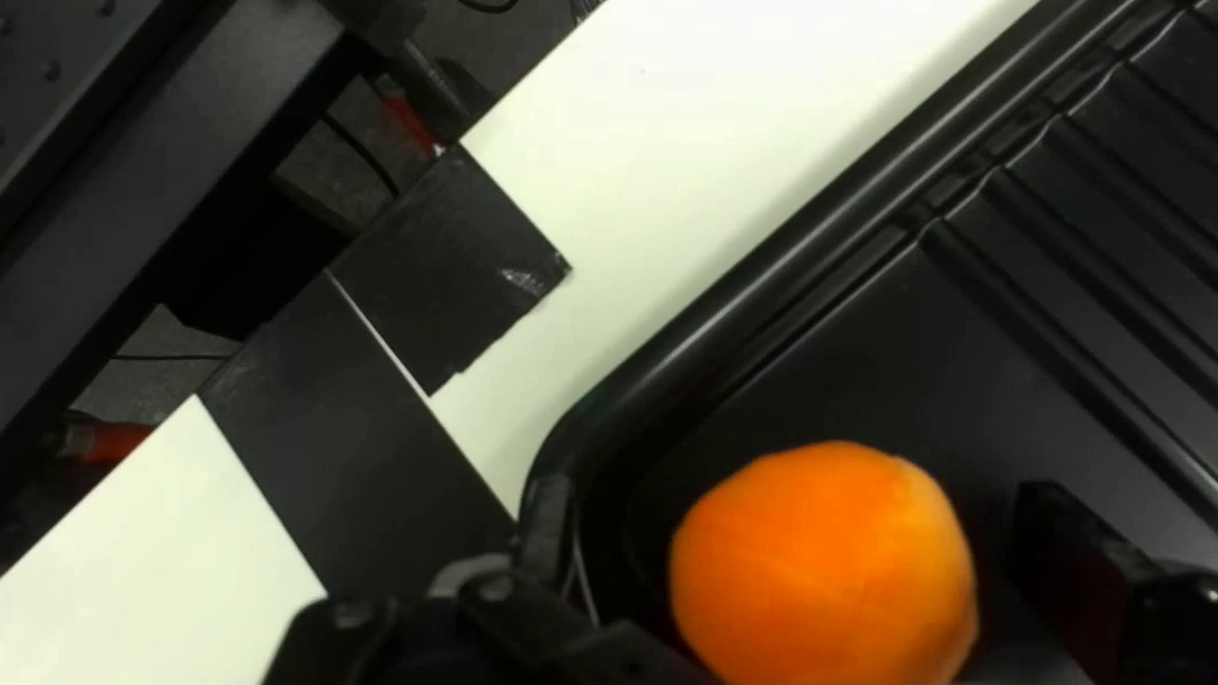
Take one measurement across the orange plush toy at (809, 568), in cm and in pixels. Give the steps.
Physical size ~ 5.4 cm
Opposite edges: (670, 575), (970, 560)
Size in the image = sqrt((970 - 670)**2 + (575 - 560)**2) = 300 px
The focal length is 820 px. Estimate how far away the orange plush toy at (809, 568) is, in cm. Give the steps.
Distance from the camera = focal length * physical size / size in the image = 820 * 5.4 / 300 = 14.8 cm
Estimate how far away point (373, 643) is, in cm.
10.2
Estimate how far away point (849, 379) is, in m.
0.184
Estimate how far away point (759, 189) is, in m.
0.197
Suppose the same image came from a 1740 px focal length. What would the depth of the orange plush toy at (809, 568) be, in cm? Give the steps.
Distance from the camera = focal length * physical size / size in the image = 1740 * 5.4 / 300 = 31.3 cm
